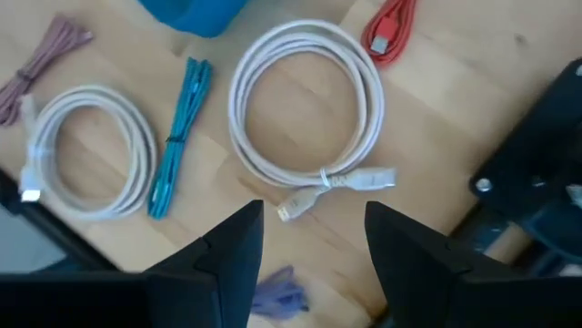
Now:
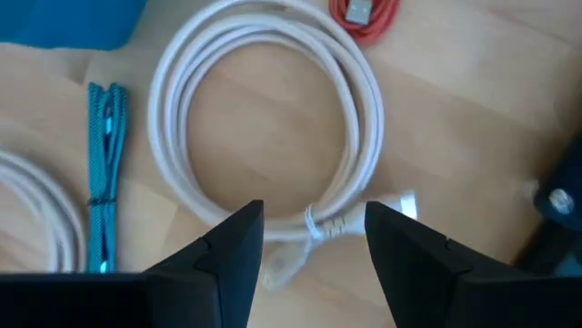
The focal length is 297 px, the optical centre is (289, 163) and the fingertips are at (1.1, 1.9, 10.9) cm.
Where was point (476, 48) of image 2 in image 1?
[450, 82]
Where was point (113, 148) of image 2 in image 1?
[194, 105]
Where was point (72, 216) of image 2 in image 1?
[151, 147]
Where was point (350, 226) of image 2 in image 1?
[349, 182]
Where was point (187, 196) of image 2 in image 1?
[243, 143]
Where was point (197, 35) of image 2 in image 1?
[273, 40]
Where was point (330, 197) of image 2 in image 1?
[338, 161]
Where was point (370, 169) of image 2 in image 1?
[368, 147]
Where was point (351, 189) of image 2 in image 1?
[353, 157]
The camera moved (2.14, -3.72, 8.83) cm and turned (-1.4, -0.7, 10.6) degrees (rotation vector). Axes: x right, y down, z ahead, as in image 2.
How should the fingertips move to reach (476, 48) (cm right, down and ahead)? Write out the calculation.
Same point in image 1: (450, 82)
Lens distortion: small
Without the rotation = (450, 82) rotated by (1.4, 0.7, -10.6) degrees = (437, 45)
Shift in x = 437 − 476 = -39 px
Pixels from centre = 437 − 289 = 148 px
Depth = (focal length × move right − pixels from centre × move ahead) / shift = (297 × 2.14 − 148 × 8.83) / (-39) = (635.58 − 1306.84) / (-39) = -671.26 / (-39) = 17.2 cm
Right of the camera ≈ 11.0 cm
Down from the camera ≈ -6.8 cm
Offset = (right, down, depth) − fingertips = (11.0, -6.8, 17.2) − (1.1, 1.9, 10.9) = (9.9, -8.7, 6.3) cm
Would the fingertips close on that exact spot? no
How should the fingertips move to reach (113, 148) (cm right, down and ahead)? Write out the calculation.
Same point in image 1: (194, 105)
Lens distortion: small
Without the rotation = (194, 105) rotated by (1.4, 0.7, -10.6) degrees = (188, 116)
Shift in x = 188 − 113 = 75 px
Pixels from centre = 188 − 289 = -101 px
Depth = (focal length × move right − pixels from centre × move ahead) / shift = (297 × 2.14 − (-101) × 8.83) / 75 = (635.58 − (-891.83)) / 75 = 1527.41 / 75 = 20.4 cm
Right of the camera = (x − centre x) × depth / focal length = (113 − 289) × 20.4 / 297 = -12.1 cm
Down from the camera = (y − centre y) × depth / focal length = (148 − 163) × 20.4 / 297 = -1.0 cm
Offset = (right, down, depth) − fingertips = (-12.1, -1.0, 20.4) − (1.1, 1.9, 10.9) = (-13.2, -2.9, 9.5) cm
Would the fingertips close on that exact spot? no
